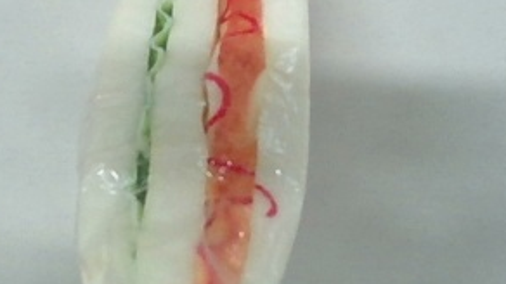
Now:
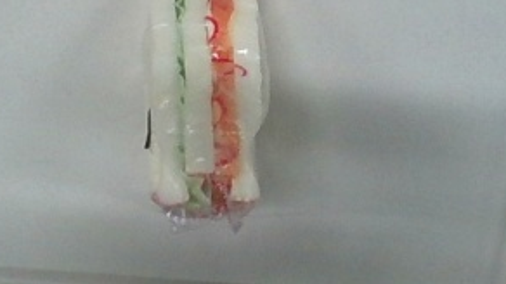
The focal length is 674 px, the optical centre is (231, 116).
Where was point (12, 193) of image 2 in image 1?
[23, 258]
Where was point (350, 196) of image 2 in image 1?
[482, 247]
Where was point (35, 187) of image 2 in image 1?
[52, 250]
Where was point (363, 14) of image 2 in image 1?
out of view
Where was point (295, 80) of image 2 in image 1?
[403, 91]
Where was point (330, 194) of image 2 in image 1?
[453, 246]
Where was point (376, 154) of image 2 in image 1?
out of view
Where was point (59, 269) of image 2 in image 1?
out of view
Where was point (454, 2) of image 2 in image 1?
out of view
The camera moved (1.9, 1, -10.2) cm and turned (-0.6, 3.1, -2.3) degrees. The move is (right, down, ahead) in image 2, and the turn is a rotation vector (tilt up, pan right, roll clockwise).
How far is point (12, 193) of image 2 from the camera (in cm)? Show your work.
Match in image 1: (23, 258)
Lens distortion: small
With the camera's turn undone = (23, 258) rotated by (0.6, -3.1, 2.3) degrees = (-23, 244)
Disparity in y = 244 - 193 = 51 px
Pixels from centre = 244 - 116 = 128 px
Depth = (focal length * move down - pixels from centre * move ahead) / disparity = (674 * 1 - 128 * (-10.2)) / 51 = (674 - (-1305.6)) / 51 = 1979.6 / 51 = 38.8 cm
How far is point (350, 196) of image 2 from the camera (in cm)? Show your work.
Match in image 1: (482, 247)
Lens distortion: small
With the camera's turn undone = (482, 247) rotated by (0.6, -3.1, 2.3) degrees = (436, 246)
Disparity in x = 436 - 350 = 86 px
Pixels from centre = 436 - 231 = 205 px
Depth = (focal length * move right - pixels from centre * move ahead) / disparity = (674 * 1.9 - 205 * (-10.2)) / 86 = (1280.6 - (-2091)) / 86 = 3371.6 / 86 = 39.2 cm
